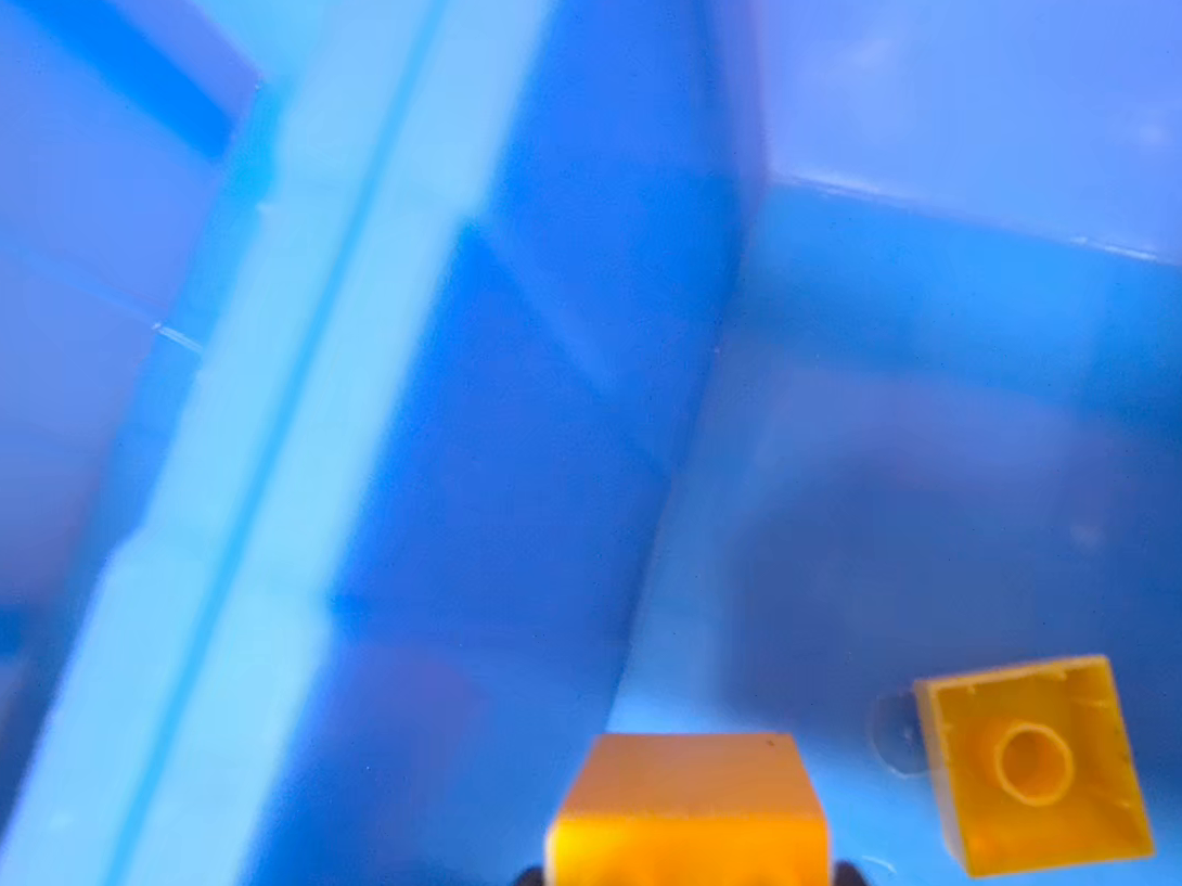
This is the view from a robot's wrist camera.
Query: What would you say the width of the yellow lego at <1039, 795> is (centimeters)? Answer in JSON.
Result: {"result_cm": 3.3}
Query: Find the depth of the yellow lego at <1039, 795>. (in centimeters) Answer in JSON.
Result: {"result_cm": 12.6}
